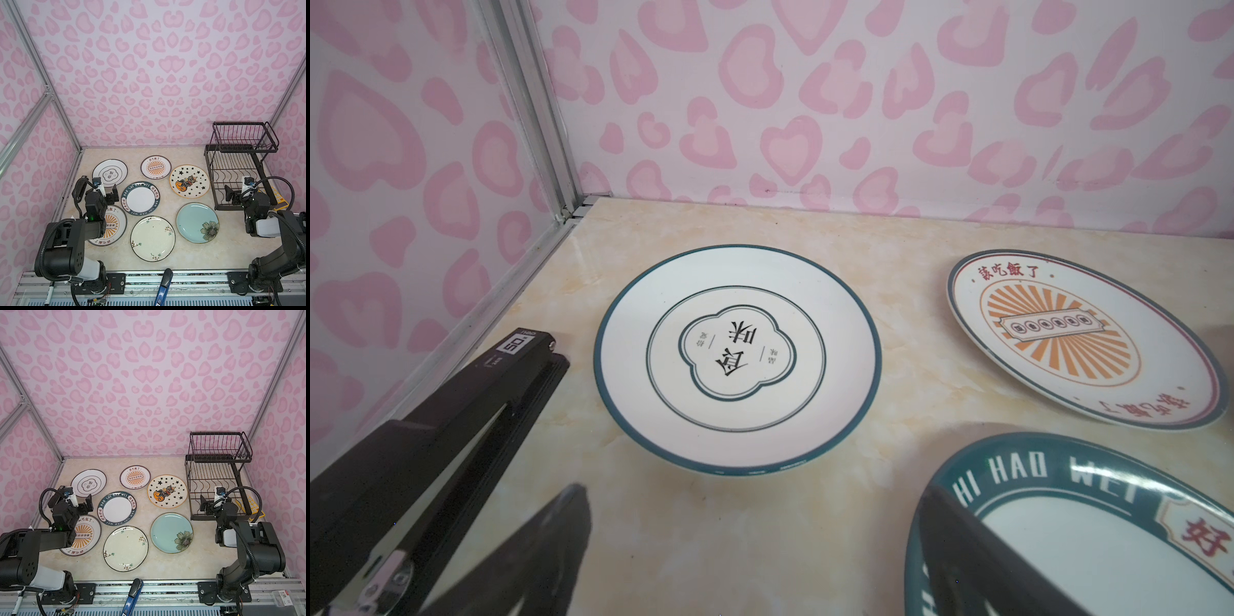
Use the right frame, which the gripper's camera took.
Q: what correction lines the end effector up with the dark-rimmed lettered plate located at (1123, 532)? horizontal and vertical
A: 19.4 cm to the right, 8.9 cm down
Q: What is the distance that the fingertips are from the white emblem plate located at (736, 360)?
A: Roughly 15.9 cm
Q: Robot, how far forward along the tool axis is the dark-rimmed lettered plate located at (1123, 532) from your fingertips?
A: Roughly 4.6 cm
